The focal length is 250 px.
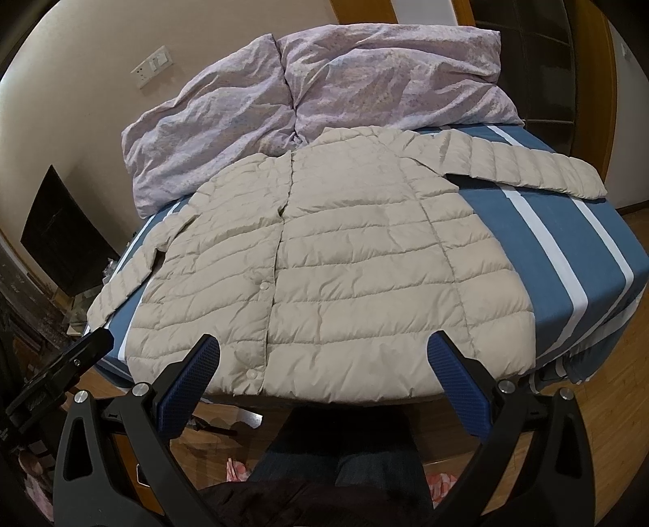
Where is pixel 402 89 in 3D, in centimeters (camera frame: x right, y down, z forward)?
(18.1, -39.8, 44.9)

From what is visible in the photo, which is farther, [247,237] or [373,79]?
[373,79]

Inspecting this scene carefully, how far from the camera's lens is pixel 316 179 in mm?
422

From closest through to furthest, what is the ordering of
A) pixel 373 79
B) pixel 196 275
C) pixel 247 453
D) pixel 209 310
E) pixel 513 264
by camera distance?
pixel 513 264, pixel 209 310, pixel 196 275, pixel 373 79, pixel 247 453

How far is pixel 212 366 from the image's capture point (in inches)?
4.00

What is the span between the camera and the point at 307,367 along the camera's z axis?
0.670ft

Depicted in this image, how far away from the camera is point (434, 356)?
0.337ft

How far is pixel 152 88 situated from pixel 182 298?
2.564 ft

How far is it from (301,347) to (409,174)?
29.5 cm

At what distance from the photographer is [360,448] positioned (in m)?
0.331

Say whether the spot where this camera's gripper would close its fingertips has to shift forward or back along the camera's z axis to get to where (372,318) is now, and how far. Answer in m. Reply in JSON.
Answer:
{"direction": "forward", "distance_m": 0.090}

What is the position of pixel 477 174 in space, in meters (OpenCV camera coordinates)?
(0.234, -0.136, 0.311)

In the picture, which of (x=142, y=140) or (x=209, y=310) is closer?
(x=209, y=310)

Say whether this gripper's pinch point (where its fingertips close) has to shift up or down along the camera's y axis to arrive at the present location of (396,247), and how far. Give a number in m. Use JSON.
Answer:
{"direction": "up", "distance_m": 0.055}

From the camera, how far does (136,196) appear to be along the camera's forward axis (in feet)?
2.198

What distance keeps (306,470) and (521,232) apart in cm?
48.7

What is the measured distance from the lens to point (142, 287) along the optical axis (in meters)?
0.424

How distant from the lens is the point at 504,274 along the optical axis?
0.642ft

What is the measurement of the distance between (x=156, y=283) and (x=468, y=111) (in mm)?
754

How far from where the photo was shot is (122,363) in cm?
32.5

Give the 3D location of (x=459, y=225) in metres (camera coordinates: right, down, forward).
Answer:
(0.159, -0.046, 0.259)

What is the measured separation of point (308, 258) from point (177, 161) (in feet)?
2.002

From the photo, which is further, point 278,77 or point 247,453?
point 247,453

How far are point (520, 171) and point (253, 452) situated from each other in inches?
49.54

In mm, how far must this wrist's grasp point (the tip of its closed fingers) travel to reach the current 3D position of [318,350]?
92

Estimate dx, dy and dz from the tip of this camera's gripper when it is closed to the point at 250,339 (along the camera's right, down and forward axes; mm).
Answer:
(-71, 36, 99)

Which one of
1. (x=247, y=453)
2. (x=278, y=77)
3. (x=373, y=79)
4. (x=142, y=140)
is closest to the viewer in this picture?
(x=373, y=79)
